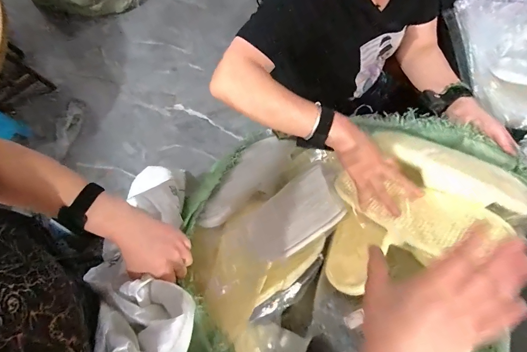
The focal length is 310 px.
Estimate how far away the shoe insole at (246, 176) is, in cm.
63.4
